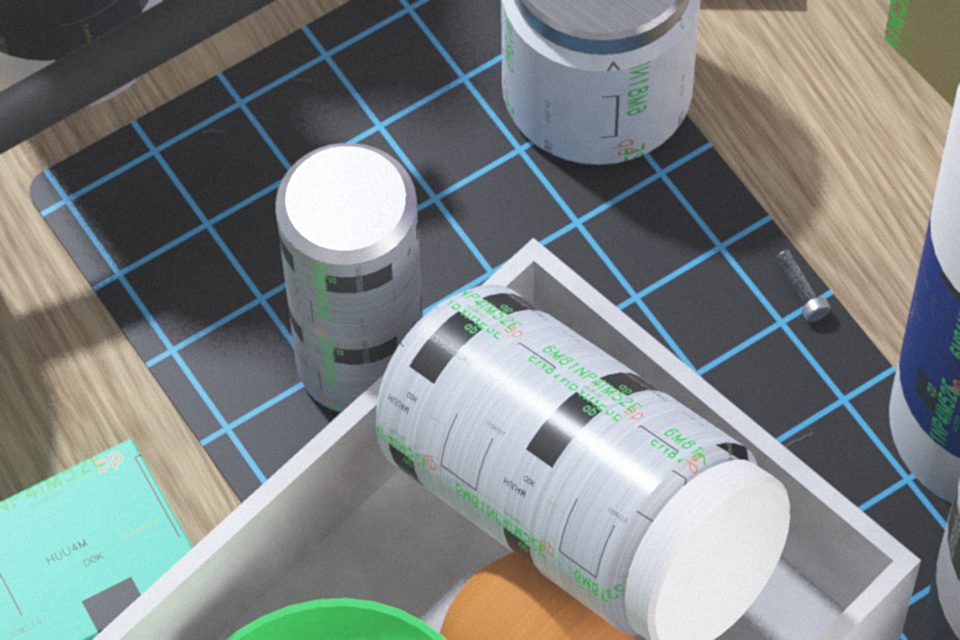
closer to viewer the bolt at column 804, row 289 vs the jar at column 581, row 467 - The jar.
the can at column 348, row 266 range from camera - 1.24 meters.
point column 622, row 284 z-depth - 1.38 meters.
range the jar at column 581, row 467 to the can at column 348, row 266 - 0.13 meters.
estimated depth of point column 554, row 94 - 1.36 meters.
